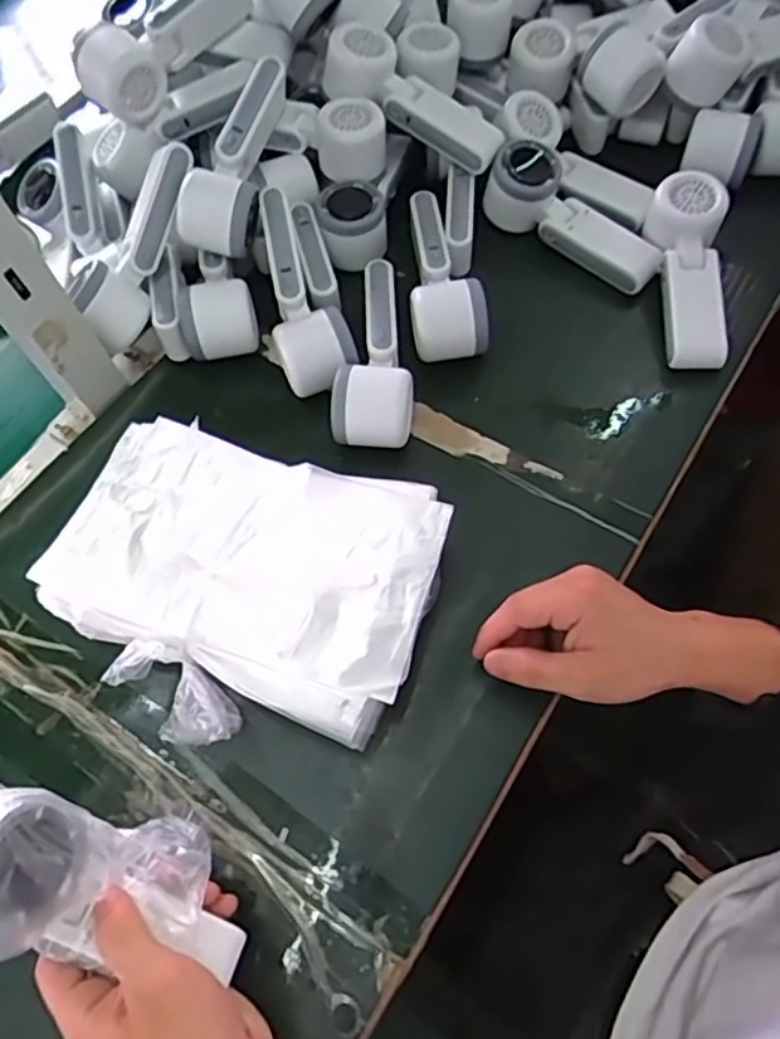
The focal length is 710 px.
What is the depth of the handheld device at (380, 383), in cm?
55.4
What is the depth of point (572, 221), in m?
0.58
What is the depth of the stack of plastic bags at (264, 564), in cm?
46.8
